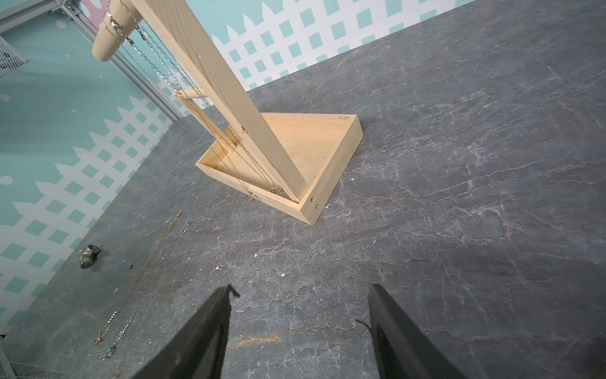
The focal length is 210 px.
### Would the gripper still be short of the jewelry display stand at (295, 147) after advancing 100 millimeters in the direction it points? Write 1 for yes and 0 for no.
1

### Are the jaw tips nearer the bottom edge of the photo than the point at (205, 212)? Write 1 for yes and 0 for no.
1

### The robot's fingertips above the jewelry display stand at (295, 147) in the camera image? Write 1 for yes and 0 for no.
0

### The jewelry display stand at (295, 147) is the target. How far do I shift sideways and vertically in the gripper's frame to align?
8 millimeters left / 27 millimeters down

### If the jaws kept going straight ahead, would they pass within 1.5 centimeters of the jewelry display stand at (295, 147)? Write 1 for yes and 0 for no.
0

